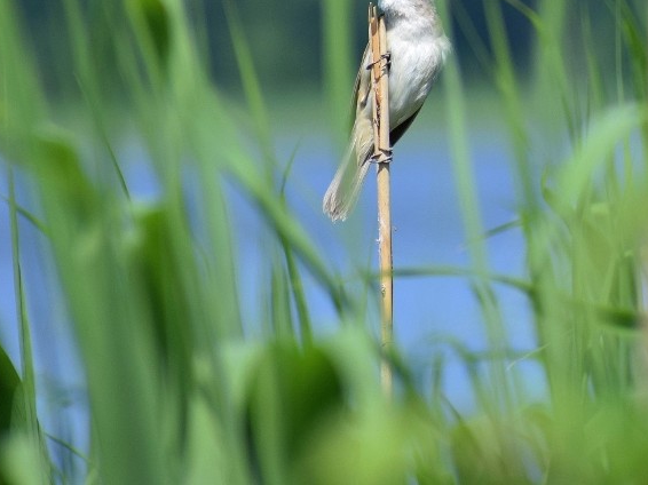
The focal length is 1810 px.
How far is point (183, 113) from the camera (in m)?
0.869
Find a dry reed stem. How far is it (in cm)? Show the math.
Location: (382, 183)
Opposite edges: (372, 5), (389, 396)
Size in the image = sqrt((389 - 372)^2 + (396 - 5)^2) = 391 px
Actual size ≈ 23.9 cm
Distance from the camera = focal length * actual size / size in the image = 1810 * 23.9 / 391 = 110.6 cm
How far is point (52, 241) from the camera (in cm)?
83.3
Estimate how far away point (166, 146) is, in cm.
85.9
